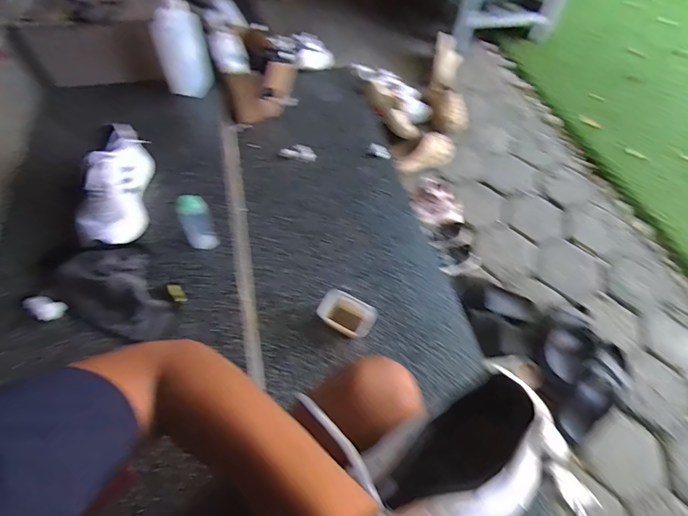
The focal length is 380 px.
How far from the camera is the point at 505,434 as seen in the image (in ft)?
0.894

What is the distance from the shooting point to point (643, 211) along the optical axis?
1340mm

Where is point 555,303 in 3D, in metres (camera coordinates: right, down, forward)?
(0.630, 0.136, 1.140)

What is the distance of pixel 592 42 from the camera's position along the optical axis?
2011 mm

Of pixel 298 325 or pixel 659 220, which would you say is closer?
pixel 298 325

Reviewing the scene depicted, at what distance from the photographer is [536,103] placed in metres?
1.636

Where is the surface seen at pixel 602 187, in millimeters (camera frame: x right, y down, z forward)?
(993, -273, 1471)

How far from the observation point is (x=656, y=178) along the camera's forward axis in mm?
1466

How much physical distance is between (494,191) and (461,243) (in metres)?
0.328

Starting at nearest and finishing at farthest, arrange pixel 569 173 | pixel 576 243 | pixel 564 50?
pixel 576 243 < pixel 569 173 < pixel 564 50

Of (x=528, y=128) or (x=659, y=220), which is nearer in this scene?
(x=659, y=220)

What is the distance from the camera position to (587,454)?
0.907 m

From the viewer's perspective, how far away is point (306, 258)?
1026 mm

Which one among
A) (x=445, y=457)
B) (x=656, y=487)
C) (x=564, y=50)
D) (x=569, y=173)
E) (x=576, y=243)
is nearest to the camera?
(x=445, y=457)

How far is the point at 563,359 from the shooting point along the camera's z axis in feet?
3.233

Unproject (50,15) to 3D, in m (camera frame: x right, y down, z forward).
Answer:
(-0.672, -0.555, 0.876)

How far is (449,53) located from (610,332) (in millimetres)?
1270

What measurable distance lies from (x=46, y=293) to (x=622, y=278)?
1.478 m

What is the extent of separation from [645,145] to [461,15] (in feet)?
3.211

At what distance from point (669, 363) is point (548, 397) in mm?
410

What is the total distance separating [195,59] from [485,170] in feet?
3.474

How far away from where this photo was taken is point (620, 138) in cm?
155.8

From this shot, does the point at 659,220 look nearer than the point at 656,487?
No
